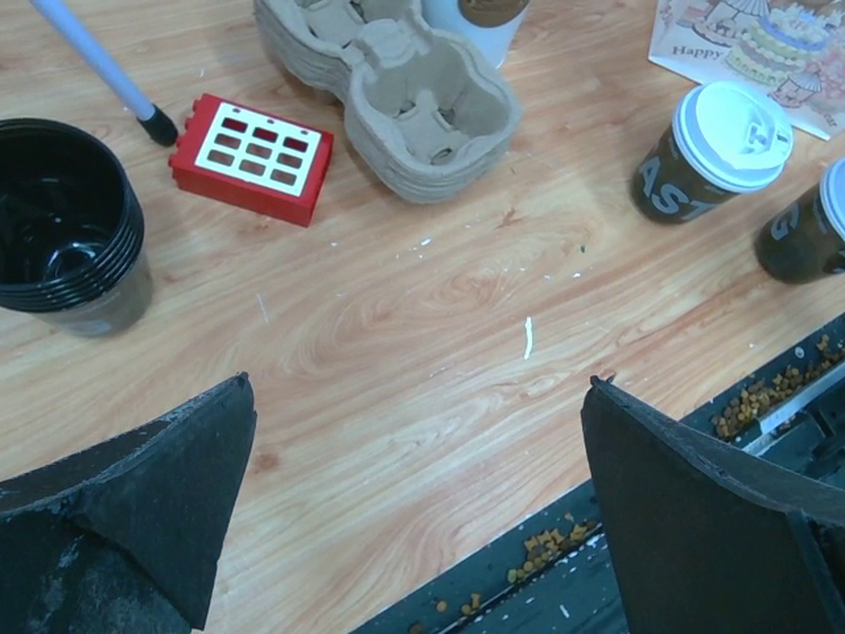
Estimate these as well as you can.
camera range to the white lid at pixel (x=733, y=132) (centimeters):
40.9
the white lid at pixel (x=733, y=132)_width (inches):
3.4
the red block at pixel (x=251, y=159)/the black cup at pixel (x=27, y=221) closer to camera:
black cup
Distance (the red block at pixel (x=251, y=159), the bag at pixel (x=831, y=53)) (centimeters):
50.7
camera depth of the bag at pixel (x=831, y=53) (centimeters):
49.9
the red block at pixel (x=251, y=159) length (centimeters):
10.0
